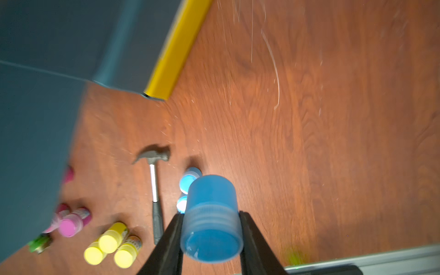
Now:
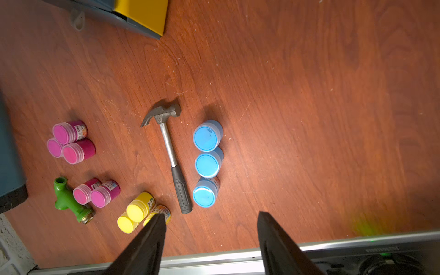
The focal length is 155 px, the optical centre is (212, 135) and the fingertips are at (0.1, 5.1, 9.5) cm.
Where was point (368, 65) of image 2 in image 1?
[298, 151]
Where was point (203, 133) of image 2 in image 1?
[188, 180]
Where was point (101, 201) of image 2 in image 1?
[70, 230]
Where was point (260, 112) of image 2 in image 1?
[231, 167]
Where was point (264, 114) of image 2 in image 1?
[234, 169]
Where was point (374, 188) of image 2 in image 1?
[298, 230]
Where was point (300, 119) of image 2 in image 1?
[257, 177]
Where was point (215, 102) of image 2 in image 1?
[200, 154]
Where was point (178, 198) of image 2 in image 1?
[154, 230]
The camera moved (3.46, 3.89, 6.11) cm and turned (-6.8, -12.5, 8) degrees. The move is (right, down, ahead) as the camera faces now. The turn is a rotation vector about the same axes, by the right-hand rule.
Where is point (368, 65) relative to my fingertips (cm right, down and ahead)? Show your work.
In image 1: (298, 151)
Lens distortion: small, but non-square pixels can throw off triangulation
Depth ~ 15.5 cm
Right of the camera ~ 15.8 cm
Down from the camera ~ -6.5 cm
Offset = (right, down, depth) - fingertips = (15.8, -6.5, 15.5) - (0.1, 5.1, 9.5) = (15.7, -11.6, 6.0) cm
If I closed now, would that point be between the fingertips? no
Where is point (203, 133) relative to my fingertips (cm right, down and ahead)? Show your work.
In image 1: (188, 180)
Lens distortion: small, but non-square pixels can throw off triangulation
Depth ~ 18.6 cm
Right of the camera = (x - centre x) * depth / focal length = (203 - 212) * 18.6 / 155 = -1.1 cm
Down from the camera = (y - centre y) * depth / focal length = (133 - 135) * 18.6 / 155 = -0.2 cm
Offset = (right, down, depth) - fingertips = (-1.1, -0.2, 18.6) - (0.1, 5.1, 9.5) = (-1.2, -5.3, 9.1) cm
If I closed now, would that point be between the fingertips? no
